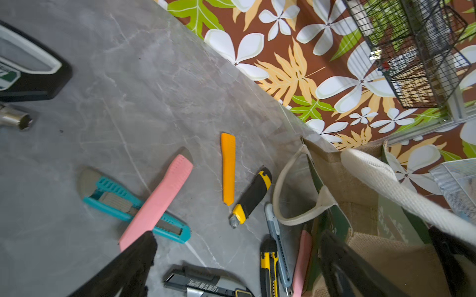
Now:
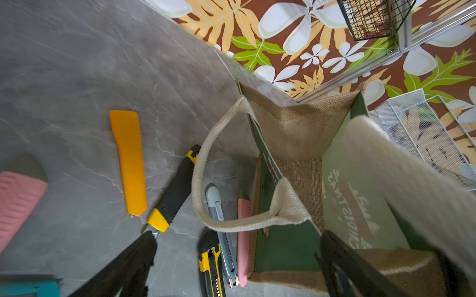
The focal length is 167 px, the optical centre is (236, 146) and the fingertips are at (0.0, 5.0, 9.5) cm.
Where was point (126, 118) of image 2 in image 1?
[229, 138]
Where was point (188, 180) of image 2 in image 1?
[260, 191]
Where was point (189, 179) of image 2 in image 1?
[261, 190]
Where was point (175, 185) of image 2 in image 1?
[251, 192]
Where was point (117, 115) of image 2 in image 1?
[225, 136]
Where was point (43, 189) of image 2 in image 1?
[191, 169]
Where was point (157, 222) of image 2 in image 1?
[239, 214]
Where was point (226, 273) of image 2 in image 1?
[282, 281]
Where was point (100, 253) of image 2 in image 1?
[207, 222]
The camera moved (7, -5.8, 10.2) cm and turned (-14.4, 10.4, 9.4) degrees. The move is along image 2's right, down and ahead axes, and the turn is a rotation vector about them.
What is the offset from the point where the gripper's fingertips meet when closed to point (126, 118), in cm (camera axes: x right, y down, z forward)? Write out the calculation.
Same point in image 1: (229, 138)
Lens distortion: small
Without the rotation = (229, 138) rotated by (14.4, -10.4, -9.4) degrees = (192, 98)
Disparity in x = 192 − 126 = 66 px
Pixels from centre = 192 − 236 = -44 px
Depth = (focal length × move right − pixels from centre × move ahead) ÷ disparity = (167 × 7 − (-44) × 10.2) ÷ 66 = (1169 − (-448.8)) ÷ 66 = 1617.8 ÷ 66 = 24.5 cm
Right of the camera ≈ -16.2 cm
Down from the camera ≈ -3.8 cm
From the fingertips = (right, down, depth) − fingertips = (-16.2, -3.8, 24.5) − (0.0, 5.0, 9.5) = (-16.2, -8.8, 15.0) cm
Between the fingers? no
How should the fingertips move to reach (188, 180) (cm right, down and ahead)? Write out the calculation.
Same point in image 1: (260, 191)
Lens distortion: small
Without the rotation = (260, 191) rotated by (14.4, -10.4, -9.4) degrees = (233, 146)
Disparity in x = 233 − 188 = 45 px
Pixels from centre = 233 − 236 = -3 px
Depth = (focal length × move right − pixels from centre × move ahead) ÷ disparity = (167 × 7 − (-3) × 10.2) ÷ 45 = (1169 − (-30.6)) ÷ 45 = 1199.6 ÷ 45 = 26.7 cm
Right of the camera ≈ -7.8 cm
Down from the camera ≈ 5.1 cm
From the fingertips = (right, down, depth) − fingertips = (-7.8, 5.1, 26.7) − (0.0, 5.0, 9.5) = (-7.8, 0.1, 17.2) cm
Between the fingers? no
